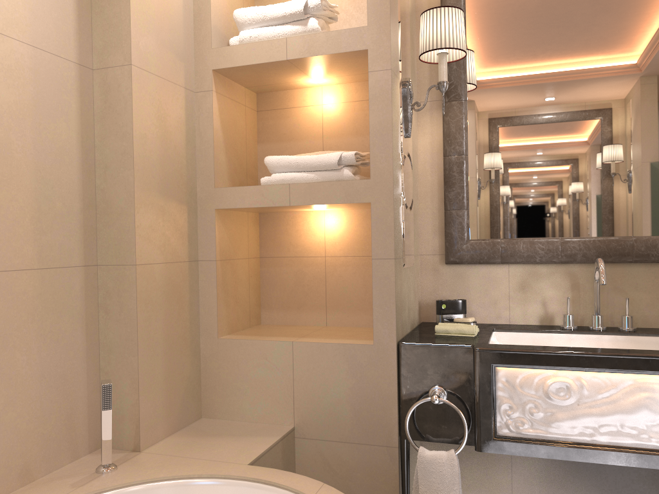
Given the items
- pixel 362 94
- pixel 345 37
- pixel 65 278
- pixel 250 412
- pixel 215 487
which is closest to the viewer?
pixel 215 487

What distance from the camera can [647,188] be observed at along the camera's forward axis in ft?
6.91

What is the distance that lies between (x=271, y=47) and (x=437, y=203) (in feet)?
2.98

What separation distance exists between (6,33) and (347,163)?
3.60 ft

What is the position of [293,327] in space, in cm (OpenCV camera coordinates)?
(-15, 34, 240)

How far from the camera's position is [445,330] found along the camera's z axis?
2044mm

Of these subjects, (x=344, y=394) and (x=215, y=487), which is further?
(x=344, y=394)

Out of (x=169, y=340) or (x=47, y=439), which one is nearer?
(x=47, y=439)

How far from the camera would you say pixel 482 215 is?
230 cm

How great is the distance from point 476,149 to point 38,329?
1.70 metres

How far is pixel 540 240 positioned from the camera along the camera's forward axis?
221 centimetres

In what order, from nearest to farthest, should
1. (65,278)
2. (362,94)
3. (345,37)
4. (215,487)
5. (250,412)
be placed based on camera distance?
(215,487) < (65,278) < (345,37) < (250,412) < (362,94)

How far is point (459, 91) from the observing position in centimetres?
230

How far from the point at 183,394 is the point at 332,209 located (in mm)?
907

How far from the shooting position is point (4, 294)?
1533 millimetres

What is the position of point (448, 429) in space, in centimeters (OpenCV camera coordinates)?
(39, 60, 188)

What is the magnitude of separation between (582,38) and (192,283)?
5.71 ft

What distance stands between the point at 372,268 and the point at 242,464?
747mm

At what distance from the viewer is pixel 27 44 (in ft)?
5.31

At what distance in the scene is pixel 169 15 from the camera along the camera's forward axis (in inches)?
79.5

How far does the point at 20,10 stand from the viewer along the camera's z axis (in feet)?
5.24

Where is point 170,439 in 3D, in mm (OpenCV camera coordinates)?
(-539, 655, 1940)
